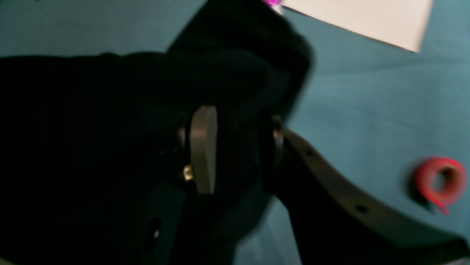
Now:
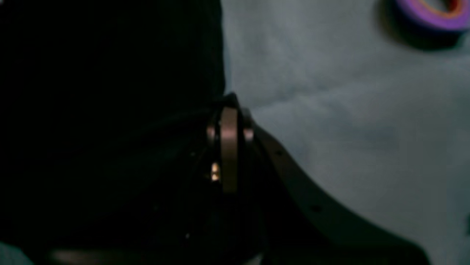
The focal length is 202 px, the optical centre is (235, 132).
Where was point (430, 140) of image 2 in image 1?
out of view
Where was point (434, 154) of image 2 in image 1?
out of view
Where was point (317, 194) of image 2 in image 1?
on the gripper
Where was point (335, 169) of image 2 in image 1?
out of view
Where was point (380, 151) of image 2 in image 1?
out of view
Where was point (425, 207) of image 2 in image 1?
out of view
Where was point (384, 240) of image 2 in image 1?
on the gripper
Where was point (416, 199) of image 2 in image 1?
out of view
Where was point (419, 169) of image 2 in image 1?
out of view
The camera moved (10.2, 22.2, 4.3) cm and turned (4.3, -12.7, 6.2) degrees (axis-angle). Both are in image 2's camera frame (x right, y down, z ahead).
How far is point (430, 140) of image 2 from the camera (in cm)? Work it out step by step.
Match in image 1: out of view, so can't triangulate
Depth by eye ≈ 11.6 cm
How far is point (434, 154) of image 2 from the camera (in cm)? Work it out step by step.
Match in image 1: out of view, so can't triangulate
Depth by eye ≈ 11.4 cm
